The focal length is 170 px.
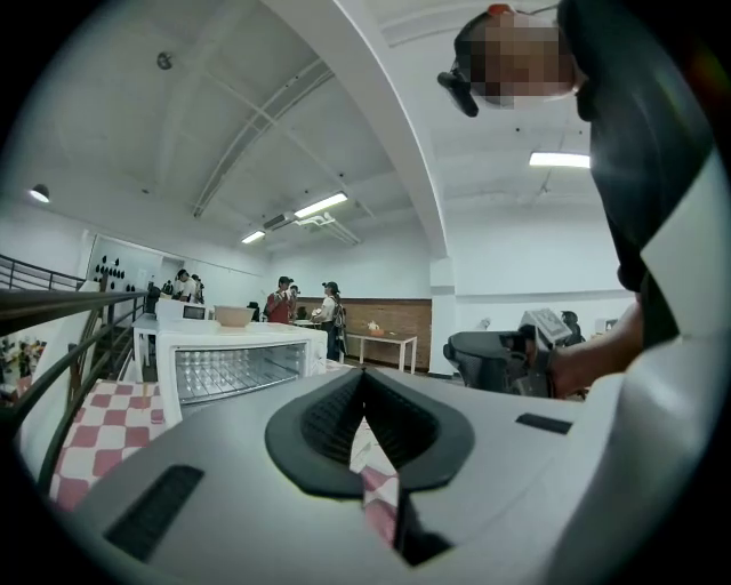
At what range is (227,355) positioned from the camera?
0.46m

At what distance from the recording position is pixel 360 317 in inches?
151.11

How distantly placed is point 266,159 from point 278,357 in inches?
128.99

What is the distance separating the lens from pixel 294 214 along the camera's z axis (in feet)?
10.28

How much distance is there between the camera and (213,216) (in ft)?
12.73

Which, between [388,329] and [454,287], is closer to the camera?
[454,287]

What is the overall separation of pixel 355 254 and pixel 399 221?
4.186ft

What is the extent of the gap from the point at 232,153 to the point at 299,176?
4.176 feet

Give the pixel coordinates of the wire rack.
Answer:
[234, 371]

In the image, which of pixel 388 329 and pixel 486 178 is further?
pixel 388 329

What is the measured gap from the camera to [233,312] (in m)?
0.36

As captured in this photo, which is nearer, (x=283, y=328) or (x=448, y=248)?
(x=283, y=328)

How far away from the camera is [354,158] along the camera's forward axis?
231.7cm

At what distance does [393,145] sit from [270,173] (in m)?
2.83

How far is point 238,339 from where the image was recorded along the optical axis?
28.5cm

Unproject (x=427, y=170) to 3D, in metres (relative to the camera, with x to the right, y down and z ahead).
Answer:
(0.507, -0.914, 1.152)

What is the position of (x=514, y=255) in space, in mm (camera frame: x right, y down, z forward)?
(2629, -557, 2398)

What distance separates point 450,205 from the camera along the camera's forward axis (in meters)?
2.88
